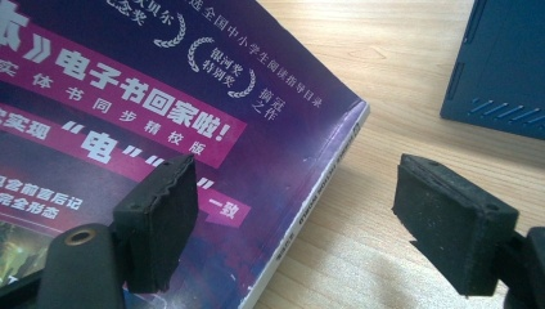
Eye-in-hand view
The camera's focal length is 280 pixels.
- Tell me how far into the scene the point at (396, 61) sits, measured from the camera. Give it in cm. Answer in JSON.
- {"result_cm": 21.8}
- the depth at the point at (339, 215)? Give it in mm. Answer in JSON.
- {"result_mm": 149}
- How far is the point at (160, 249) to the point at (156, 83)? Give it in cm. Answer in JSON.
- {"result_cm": 5.5}
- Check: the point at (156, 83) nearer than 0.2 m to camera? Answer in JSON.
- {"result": true}
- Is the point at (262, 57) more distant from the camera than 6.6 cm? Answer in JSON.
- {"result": true}
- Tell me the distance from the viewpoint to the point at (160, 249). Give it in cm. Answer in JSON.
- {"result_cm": 6.3}
